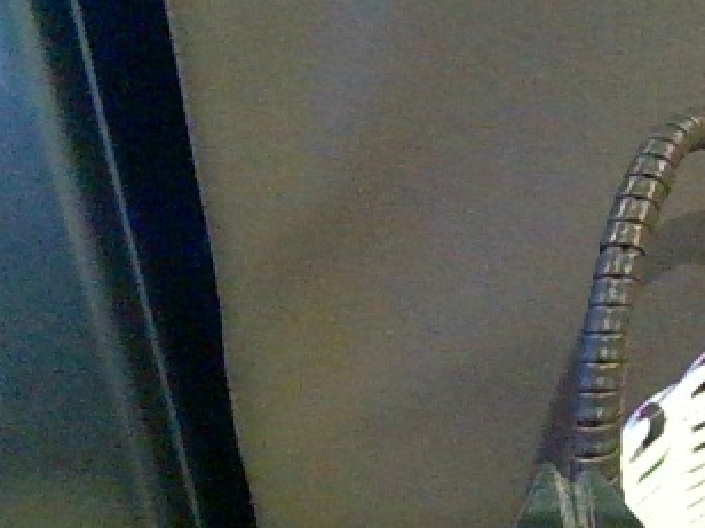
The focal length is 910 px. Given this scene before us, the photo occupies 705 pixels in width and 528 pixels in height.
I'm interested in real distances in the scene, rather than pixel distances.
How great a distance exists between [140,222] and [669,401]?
19.6 cm

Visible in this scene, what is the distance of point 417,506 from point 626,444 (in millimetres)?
173

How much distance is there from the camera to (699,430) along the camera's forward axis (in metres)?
0.260

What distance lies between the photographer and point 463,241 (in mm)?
325

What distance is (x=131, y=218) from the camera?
336mm

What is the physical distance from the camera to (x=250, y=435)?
38.6 cm

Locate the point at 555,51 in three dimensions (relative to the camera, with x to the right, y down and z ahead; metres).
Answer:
(0.065, -0.068, 0.287)

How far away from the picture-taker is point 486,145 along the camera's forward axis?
0.306m

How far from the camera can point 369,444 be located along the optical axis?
377 mm

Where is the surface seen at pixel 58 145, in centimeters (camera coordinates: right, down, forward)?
(-9.3, -3.8, 30.6)

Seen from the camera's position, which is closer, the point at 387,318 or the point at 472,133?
the point at 472,133

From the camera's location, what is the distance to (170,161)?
1.120 feet

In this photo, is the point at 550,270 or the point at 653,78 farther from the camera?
the point at 550,270

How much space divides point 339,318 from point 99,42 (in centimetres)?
12.7

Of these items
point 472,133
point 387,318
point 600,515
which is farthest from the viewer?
point 387,318

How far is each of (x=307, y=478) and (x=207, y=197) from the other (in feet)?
0.438

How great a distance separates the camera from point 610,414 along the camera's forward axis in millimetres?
203

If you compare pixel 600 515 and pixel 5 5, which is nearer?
pixel 600 515

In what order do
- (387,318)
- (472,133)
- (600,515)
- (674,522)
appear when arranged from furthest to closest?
1. (387,318)
2. (472,133)
3. (674,522)
4. (600,515)

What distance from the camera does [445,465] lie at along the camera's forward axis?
1.236 ft

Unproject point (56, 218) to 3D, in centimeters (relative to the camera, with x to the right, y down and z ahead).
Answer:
(-9.7, -1.5, 31.6)

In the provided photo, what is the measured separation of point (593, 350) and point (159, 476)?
0.230 meters

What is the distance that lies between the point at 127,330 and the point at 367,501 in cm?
12.7
